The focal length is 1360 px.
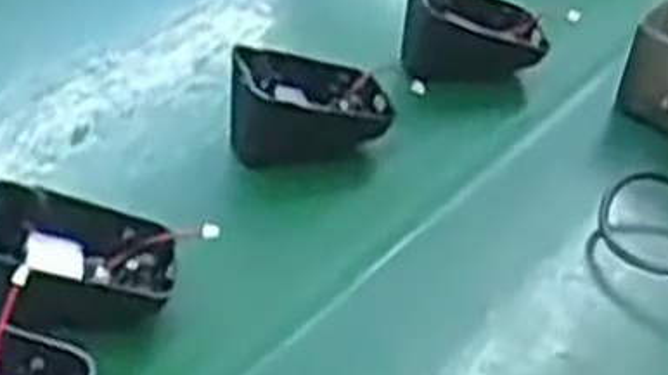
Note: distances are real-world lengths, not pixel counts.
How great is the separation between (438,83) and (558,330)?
165mm

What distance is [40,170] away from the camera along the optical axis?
1.855 feet

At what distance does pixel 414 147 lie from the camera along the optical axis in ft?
1.98

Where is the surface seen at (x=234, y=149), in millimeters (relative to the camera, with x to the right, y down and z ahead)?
(-42, -16, 587)

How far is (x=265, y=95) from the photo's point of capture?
57.8 centimetres

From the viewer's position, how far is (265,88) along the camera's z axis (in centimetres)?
58.5

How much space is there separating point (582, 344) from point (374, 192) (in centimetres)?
12.3

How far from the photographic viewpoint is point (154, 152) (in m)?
0.58

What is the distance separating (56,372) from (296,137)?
0.17 metres

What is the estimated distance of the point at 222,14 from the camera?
665 mm

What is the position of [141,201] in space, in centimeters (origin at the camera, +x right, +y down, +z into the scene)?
(-7.9, 0.6, 56.7)

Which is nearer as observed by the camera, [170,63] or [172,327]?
[172,327]

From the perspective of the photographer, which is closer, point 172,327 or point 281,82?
point 172,327

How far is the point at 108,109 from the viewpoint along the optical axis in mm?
605

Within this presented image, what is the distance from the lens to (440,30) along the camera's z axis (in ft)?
2.08

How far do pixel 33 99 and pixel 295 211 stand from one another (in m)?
0.13

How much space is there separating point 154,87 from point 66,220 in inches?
5.44

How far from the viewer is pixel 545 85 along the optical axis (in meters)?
0.65

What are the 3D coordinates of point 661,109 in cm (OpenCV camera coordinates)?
(15.0, -3.6, 61.7)

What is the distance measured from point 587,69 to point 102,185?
0.24m
